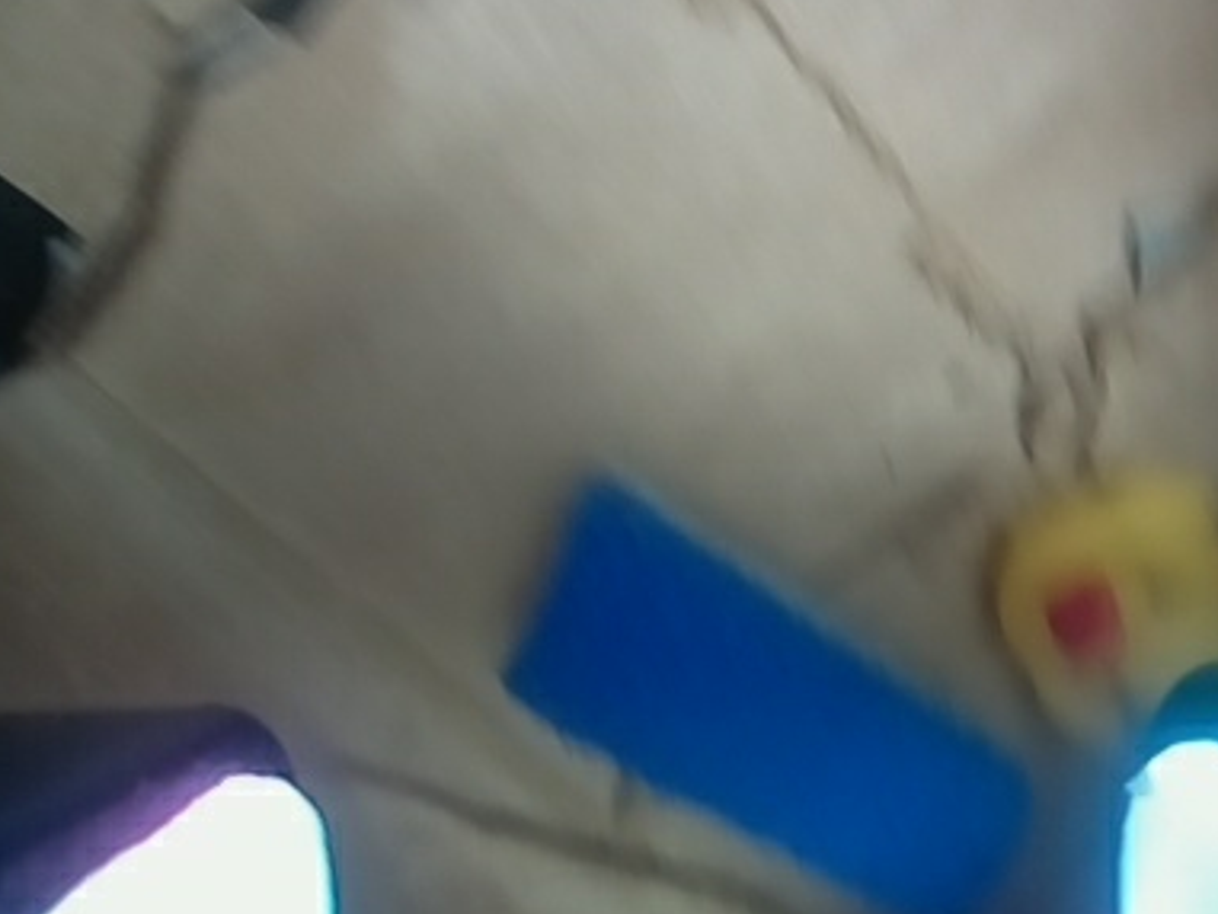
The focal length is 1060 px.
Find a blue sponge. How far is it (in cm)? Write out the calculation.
Pixel: (765, 701)
Edge pixels: (714, 811), (822, 634)
Size in pixels = sqrt((822 - 714)**2 + (811 - 634)**2) = 207 px
Physical size ~ 2.6 cm
Depth = focal length * physical size / size in pixels = 1060 * 2.6 / 207 = 13.3 cm
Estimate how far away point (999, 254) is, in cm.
14.0
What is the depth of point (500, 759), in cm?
14.6
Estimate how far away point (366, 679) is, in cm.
14.3
